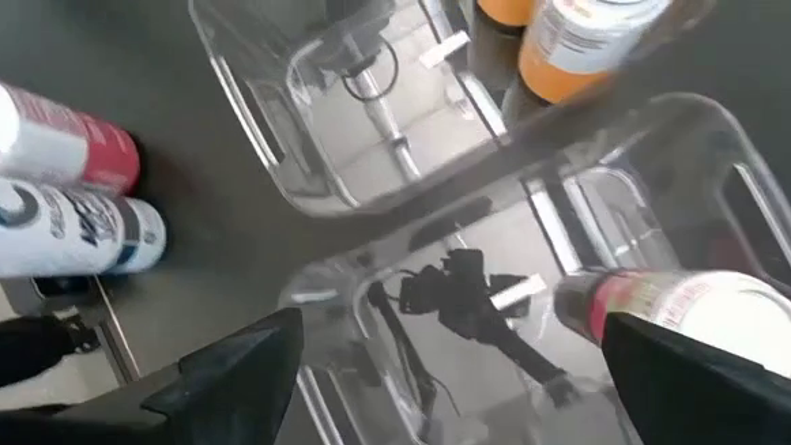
**In this frame rotated by 180 degrees, is the orange can at 584,33 to the left or right of the pink-sided can at 44,143?**
left

**Turn the picture a quarter turn clockwise: would the pink-sided can at 44,143 be above or below the orange can at 584,33?**
above

